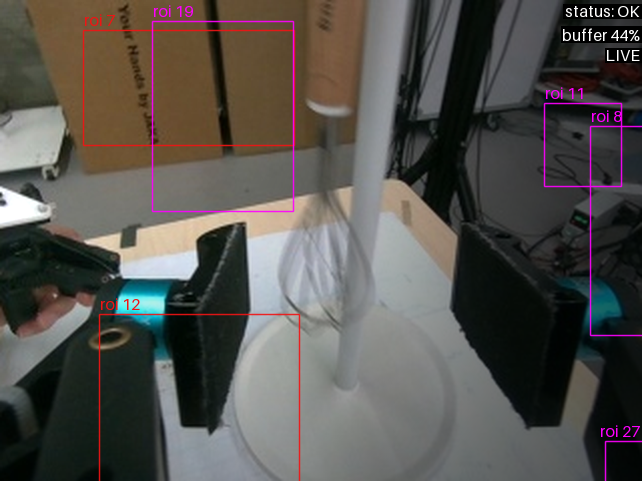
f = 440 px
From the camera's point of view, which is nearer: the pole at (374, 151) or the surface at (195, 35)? pole at (374, 151)
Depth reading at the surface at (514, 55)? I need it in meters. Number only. 2.24
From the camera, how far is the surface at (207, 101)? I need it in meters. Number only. 1.95
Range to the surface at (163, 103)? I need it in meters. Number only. 1.89
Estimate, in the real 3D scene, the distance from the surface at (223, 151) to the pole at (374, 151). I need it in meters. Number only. 2.04
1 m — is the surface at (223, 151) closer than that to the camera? nope
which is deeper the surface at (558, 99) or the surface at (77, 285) surface at (558, 99)
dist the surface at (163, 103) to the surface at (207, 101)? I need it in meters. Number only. 0.19
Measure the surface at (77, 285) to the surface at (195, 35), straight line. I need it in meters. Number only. 1.72
